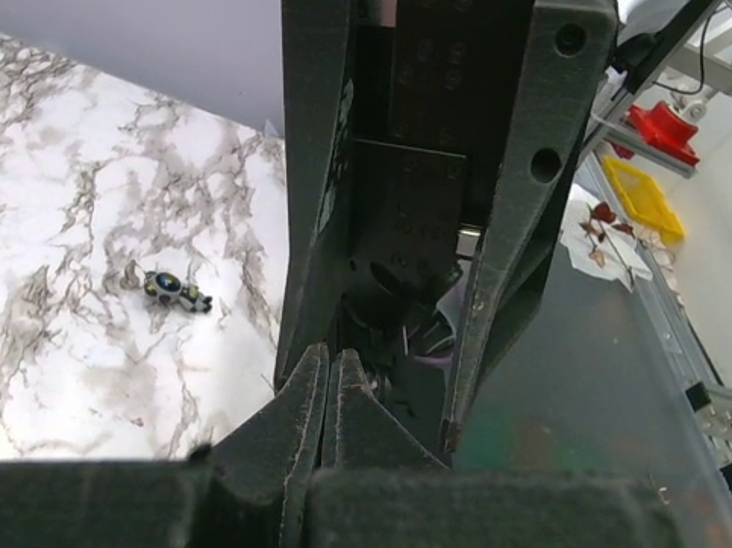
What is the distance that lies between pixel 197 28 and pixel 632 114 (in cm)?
107.3

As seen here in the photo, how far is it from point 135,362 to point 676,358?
707mm

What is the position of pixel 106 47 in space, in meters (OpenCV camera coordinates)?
(-0.299, -0.261, 0.682)

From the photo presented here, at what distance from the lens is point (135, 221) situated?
540 mm

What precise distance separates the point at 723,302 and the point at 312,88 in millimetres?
2626

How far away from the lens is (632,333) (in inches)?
31.75

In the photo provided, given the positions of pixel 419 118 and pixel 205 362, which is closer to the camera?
pixel 419 118

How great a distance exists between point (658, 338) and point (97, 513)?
906 millimetres

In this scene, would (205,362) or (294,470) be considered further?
(205,362)

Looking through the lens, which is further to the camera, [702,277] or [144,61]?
[702,277]

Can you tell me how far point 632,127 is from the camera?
1.378 metres

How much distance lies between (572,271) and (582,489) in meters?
0.855

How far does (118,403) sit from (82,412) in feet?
0.082

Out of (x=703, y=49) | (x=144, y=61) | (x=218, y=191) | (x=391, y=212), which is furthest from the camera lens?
(x=703, y=49)

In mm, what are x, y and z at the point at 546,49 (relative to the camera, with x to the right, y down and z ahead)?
(47, -59, 157)

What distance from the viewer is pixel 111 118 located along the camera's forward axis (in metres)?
0.617

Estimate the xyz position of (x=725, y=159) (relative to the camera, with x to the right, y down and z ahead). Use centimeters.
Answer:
(152.2, -48.4, 252.6)

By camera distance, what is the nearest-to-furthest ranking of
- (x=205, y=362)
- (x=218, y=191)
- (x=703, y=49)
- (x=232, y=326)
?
(x=205, y=362) < (x=232, y=326) < (x=218, y=191) < (x=703, y=49)

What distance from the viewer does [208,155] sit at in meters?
0.651

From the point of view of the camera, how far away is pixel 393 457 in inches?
3.17

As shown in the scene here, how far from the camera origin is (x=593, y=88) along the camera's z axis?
156mm

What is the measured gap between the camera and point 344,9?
165 mm

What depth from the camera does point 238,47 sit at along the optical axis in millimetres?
691
